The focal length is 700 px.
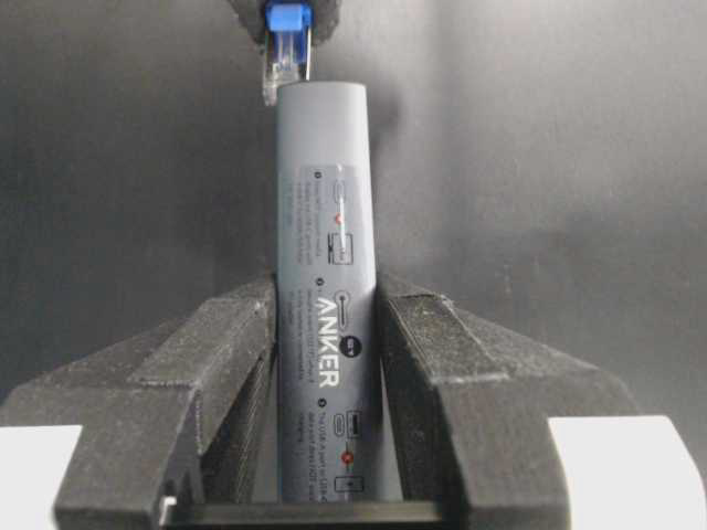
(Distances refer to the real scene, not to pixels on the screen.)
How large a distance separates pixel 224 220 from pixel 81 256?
0.045 metres

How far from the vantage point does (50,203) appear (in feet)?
0.711

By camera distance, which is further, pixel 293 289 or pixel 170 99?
pixel 170 99

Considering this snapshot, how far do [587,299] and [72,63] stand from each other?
0.179 meters

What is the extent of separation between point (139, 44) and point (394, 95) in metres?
0.083

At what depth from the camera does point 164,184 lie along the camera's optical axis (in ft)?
0.716

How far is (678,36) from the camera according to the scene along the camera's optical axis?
22.7 centimetres

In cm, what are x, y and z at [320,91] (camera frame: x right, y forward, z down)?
(-0.4, 15.7, -3.8)

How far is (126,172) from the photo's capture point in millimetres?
218

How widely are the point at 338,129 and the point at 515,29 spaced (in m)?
0.105

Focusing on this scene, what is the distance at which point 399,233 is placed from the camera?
22.3cm

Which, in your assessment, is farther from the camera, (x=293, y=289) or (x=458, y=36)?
(x=458, y=36)

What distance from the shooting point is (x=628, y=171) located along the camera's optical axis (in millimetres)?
226

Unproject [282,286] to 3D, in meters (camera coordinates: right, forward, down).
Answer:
(-0.013, 0.153, 0.006)

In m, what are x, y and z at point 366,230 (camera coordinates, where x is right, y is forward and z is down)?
(0.006, 0.154, -0.007)

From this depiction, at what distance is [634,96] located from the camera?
22.8 cm

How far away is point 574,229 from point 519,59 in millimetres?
59

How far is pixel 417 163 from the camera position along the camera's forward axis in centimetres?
22.6

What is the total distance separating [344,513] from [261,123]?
0.161 metres

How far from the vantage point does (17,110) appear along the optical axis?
21.9cm

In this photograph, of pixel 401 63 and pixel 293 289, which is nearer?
pixel 293 289
